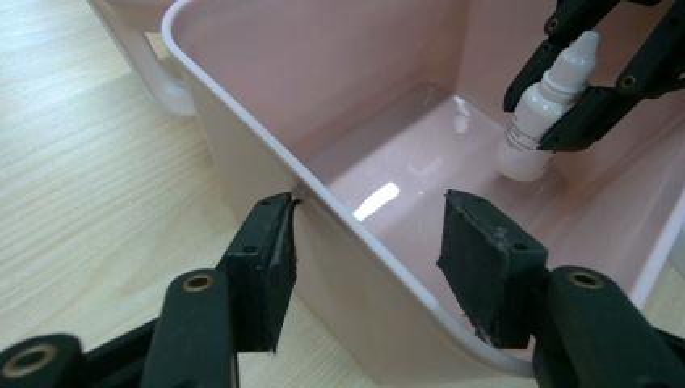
depth check: pixel <7, 257> vs pixel <25, 94>, which is farther
pixel <25, 94>
What's the 3D distance pixel <63, 57> to pixel <134, 306>?
about 222 millimeters
Could you estimate how far pixel <16, 143> is from the camera?
about 231 millimeters
